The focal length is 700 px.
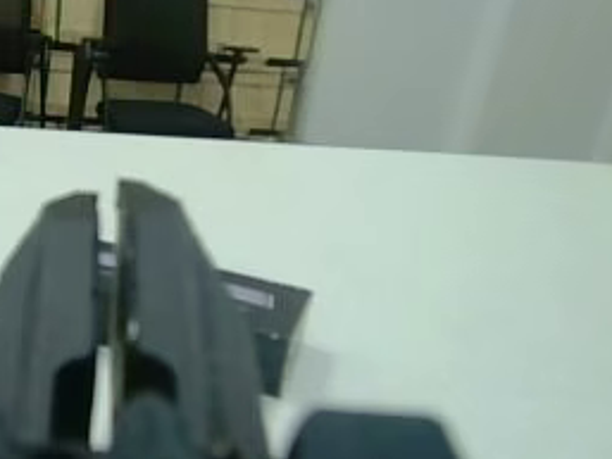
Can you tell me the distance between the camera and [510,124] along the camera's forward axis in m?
3.049

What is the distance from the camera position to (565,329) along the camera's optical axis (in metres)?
0.369

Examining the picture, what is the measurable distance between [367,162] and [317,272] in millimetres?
272

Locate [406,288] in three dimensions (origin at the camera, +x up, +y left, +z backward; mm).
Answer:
(-30, -48, -382)

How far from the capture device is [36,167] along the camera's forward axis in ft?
1.575

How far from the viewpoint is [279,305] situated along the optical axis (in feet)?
0.890

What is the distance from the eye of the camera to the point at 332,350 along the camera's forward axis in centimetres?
30.1

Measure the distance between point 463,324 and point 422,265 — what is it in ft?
0.236

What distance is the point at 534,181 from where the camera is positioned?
2.163ft

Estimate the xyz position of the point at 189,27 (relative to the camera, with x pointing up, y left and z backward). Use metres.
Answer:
(0.730, 0.410, -2.552)

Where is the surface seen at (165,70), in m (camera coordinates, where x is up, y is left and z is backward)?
(0.581, 0.494, -2.539)

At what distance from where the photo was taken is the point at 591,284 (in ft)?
1.429

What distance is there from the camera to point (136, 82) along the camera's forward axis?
251.8 cm

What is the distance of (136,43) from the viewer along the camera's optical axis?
98.07 inches

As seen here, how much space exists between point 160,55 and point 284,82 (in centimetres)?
60.3

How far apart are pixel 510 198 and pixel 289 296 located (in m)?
0.352
